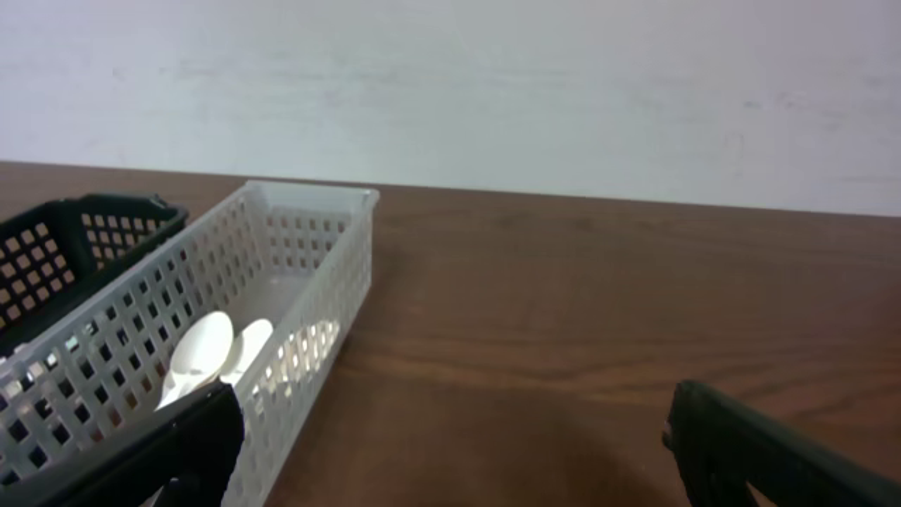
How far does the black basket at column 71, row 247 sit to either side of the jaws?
left 31.1 centimetres

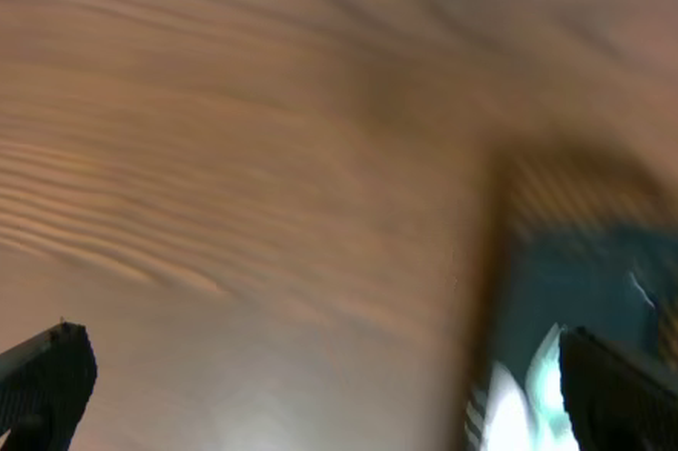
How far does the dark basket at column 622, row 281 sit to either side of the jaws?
right 20.3 centimetres

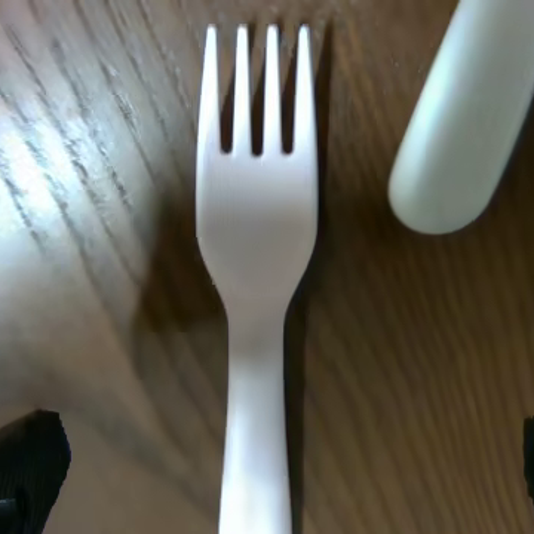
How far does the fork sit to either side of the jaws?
left 0.7 centimetres

